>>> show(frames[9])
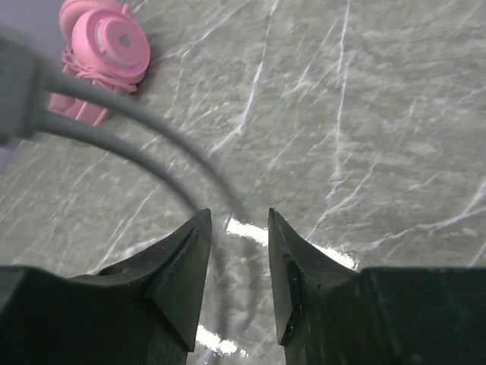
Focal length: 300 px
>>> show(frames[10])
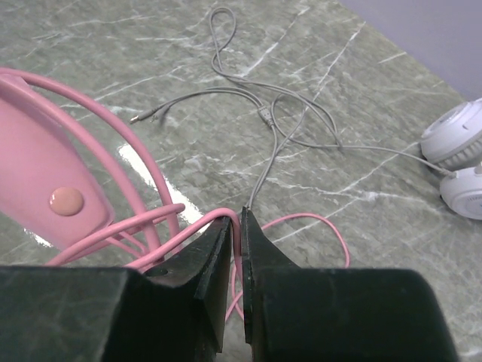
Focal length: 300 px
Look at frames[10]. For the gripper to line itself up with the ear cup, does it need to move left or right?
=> Right.
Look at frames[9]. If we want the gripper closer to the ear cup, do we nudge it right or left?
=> Left.
